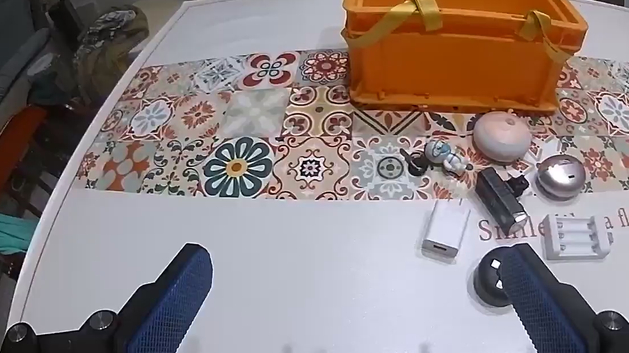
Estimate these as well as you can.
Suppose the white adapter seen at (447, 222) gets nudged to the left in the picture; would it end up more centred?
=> yes
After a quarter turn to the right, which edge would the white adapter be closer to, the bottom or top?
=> bottom
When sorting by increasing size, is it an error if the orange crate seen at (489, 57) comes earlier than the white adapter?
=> yes
